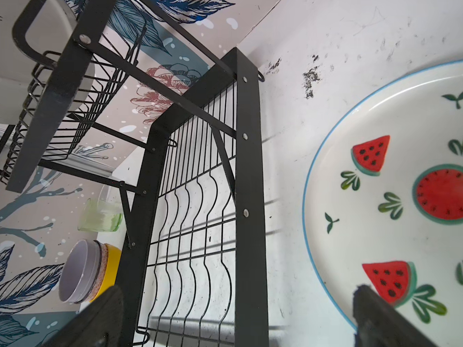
* **the watermelon-patterned plate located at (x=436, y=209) L/R of the fingertips:** right
* **the watermelon-patterned plate distance along gripper axis:** 7 cm
